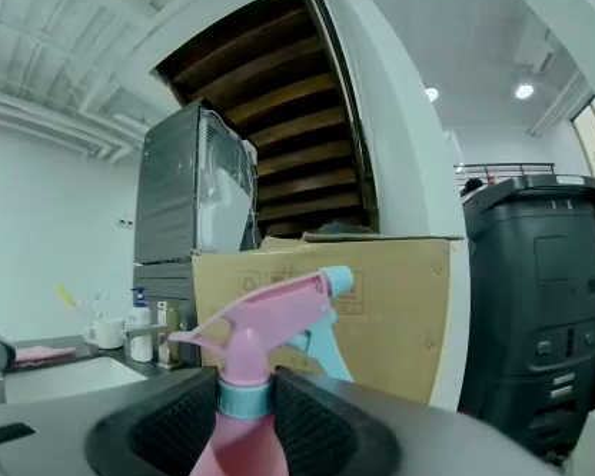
nearer the camera? point (445, 220) or point (266, 319) -> point (266, 319)
What is the distance between point (266, 319) and point (345, 296), measured point to point? [centimeters] Just the number. -> 27.2
please estimate depth for point (345, 296)
[centimeters] Just the number. -> 35.0
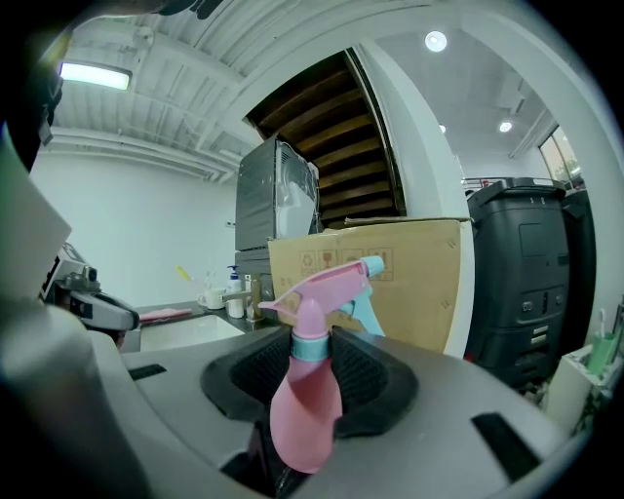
nearer the camera? point (417, 229) or point (353, 326) -> point (417, 229)
What is the distance between point (233, 271) and point (437, 249), measured point to point? [centimeters] Just the number. -> 63.0
please estimate depth for point (371, 301)
[centimeters] Just the number. -> 30.2
